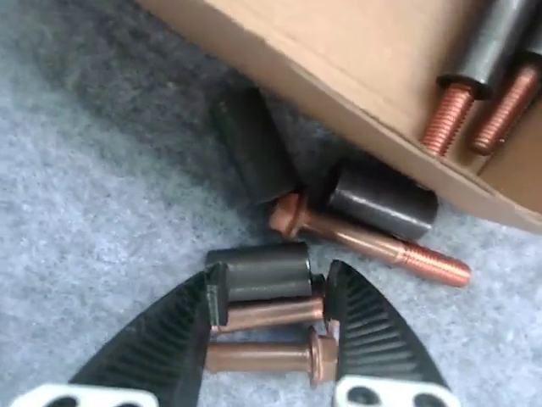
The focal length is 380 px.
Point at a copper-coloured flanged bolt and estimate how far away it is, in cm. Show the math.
Location: (290, 216)
Endpoints: (275, 208), (462, 286)
Size in the image = √((462 - 275)² + (286 - 208)²) = 203 px
Actual size ≈ 7.3 cm
Distance = focal length · actual size / size in the image = 380 · 7.3 / 203 = 13.7 cm
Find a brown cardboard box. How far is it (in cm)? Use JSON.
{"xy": [356, 64], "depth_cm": 13.1}
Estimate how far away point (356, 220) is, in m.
0.131
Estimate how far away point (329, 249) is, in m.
0.140
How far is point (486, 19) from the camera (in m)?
0.121
